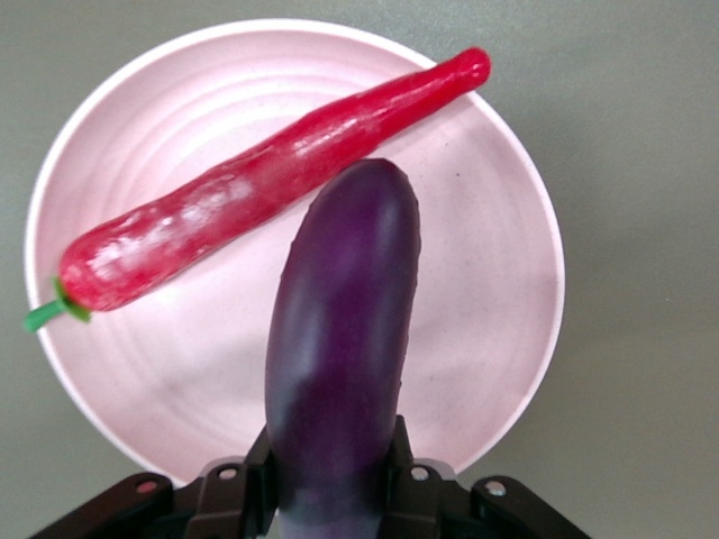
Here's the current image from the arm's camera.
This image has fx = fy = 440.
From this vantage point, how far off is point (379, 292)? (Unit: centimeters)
about 10.8 cm
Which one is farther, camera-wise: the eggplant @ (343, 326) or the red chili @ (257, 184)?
the red chili
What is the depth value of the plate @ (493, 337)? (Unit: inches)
about 7.0 in
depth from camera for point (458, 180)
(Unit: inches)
about 6.3 in
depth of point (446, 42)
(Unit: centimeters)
about 15.5 cm
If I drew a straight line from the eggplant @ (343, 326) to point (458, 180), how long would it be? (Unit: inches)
about 3.2 in
